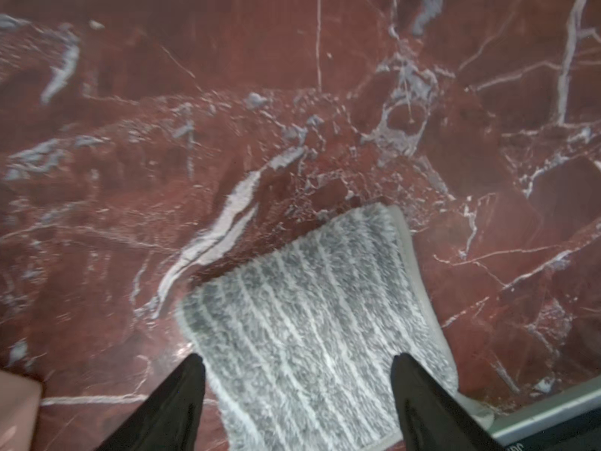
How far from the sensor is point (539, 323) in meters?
0.163

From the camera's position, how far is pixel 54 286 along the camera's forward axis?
146mm

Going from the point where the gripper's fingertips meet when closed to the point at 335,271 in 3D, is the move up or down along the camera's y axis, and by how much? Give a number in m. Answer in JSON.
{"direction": "up", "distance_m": 0.026}

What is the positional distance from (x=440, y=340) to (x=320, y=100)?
0.144 m

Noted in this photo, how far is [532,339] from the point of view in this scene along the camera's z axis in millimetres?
165

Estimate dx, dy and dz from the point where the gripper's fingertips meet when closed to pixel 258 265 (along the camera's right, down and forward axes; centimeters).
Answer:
(-2.2, -2.9, 4.1)

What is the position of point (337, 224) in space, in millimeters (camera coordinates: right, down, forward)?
(20, -1, 135)

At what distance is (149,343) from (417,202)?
17.9cm

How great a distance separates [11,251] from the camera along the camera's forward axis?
14.2 centimetres

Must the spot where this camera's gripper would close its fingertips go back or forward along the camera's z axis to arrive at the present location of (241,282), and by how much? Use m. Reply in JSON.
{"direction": "forward", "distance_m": 0.040}

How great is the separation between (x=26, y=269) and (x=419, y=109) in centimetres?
23.8

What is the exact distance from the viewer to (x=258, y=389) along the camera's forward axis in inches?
5.68

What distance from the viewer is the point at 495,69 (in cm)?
13.6

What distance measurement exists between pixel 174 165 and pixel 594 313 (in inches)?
10.58

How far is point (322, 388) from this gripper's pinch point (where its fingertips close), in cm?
6.9

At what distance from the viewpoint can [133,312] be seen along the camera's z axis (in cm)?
15.1

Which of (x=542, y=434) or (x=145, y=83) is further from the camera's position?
(x=542, y=434)

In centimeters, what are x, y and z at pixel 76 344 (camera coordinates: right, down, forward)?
(-13.6, 6.7, 15.2)

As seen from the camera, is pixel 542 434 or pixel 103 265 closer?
pixel 103 265

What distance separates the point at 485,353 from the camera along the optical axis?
16.5 cm

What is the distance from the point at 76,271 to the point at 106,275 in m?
0.017

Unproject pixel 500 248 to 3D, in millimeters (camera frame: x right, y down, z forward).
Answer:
(120, 13, 153)

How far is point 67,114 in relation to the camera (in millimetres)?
132
